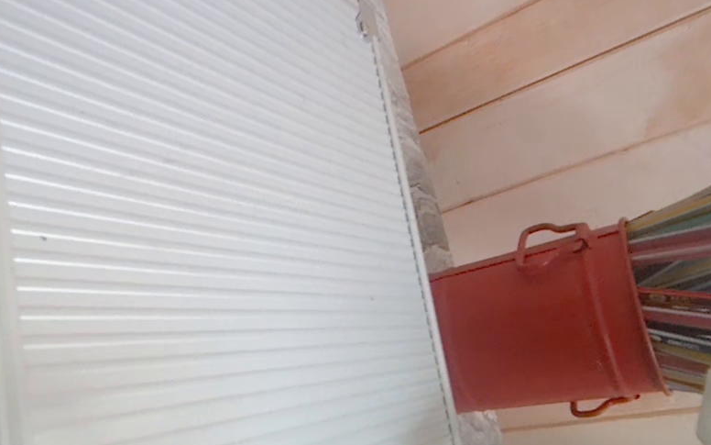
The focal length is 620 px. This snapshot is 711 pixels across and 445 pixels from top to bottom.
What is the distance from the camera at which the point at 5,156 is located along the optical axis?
0.10m

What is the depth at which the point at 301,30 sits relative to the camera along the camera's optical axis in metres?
0.23

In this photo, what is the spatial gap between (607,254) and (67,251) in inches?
12.88

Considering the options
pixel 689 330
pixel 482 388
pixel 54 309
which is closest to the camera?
pixel 54 309

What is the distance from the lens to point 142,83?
143 mm

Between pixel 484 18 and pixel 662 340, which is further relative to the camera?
pixel 484 18

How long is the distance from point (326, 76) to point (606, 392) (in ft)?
0.83

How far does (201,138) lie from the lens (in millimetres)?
158

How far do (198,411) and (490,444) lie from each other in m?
0.39

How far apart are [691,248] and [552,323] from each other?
6.9cm

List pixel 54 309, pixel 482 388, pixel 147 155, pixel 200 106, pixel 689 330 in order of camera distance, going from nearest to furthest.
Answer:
pixel 54 309
pixel 147 155
pixel 200 106
pixel 689 330
pixel 482 388

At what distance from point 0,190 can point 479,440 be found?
0.42 m

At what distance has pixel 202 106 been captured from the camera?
0.16m

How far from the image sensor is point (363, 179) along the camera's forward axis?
0.790ft

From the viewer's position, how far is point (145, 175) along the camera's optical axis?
13.5 cm

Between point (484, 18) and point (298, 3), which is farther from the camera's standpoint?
point (484, 18)

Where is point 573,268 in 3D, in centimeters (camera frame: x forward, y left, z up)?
(38.4, -11.2, -2.6)

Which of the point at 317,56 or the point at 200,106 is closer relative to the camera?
the point at 200,106

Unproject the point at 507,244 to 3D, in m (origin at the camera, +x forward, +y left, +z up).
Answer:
(0.563, -0.116, -0.020)

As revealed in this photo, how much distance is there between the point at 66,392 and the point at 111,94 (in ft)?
0.21

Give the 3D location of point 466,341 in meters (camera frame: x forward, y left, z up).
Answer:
(0.397, -0.062, -0.068)

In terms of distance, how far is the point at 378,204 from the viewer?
0.811 feet

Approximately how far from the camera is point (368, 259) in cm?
22.6
